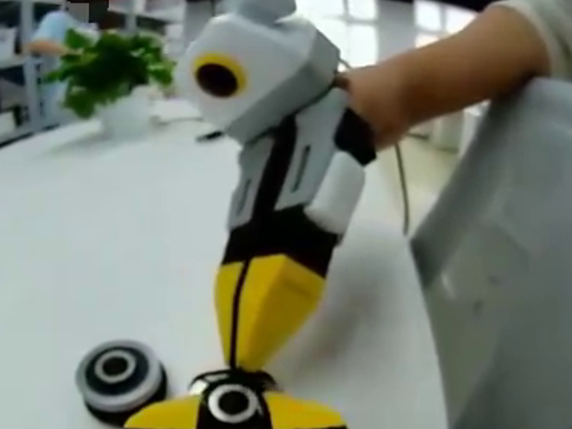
[INFO] sensor-to-point (74,319) distance: 167 mm.
[INFO] larger camera distance point (109,294) or point (440,313): Point (440,313).
[INFO] camera range gap point (101,172) over point (410,396): 315 mm.
